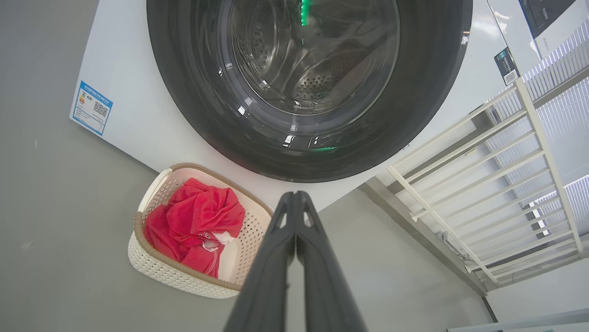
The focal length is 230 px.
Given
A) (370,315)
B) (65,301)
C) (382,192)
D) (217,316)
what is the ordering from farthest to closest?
(382,192) → (370,315) → (217,316) → (65,301)

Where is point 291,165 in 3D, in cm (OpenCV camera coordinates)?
(-0.8, 0.9, 45.8)

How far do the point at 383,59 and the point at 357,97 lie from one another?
0.253ft

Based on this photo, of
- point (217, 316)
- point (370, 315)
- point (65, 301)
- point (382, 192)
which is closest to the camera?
point (65, 301)

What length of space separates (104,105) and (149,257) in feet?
1.091

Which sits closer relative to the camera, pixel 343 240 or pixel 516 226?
pixel 343 240

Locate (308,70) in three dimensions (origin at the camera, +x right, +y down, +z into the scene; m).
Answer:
(0.024, -0.172, 0.426)

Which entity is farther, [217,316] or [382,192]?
[382,192]

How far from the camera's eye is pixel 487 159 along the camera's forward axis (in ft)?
4.690

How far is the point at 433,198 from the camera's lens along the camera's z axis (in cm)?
169.7

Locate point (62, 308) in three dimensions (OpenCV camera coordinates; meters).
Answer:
(-0.358, 0.226, 0.316)

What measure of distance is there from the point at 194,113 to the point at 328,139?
0.255m

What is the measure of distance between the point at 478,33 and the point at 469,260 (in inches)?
93.26

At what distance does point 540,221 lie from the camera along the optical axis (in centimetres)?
165.6

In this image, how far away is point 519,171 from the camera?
1466mm

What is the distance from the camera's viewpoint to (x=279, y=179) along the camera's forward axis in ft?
1.584

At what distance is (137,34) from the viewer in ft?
1.185

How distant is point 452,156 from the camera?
1.382 meters

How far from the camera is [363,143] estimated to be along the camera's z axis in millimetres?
422

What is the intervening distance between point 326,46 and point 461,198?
5.892 feet

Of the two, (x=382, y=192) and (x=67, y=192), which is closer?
(x=67, y=192)

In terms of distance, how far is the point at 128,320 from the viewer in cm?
36.3

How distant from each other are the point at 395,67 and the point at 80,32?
2.914ft
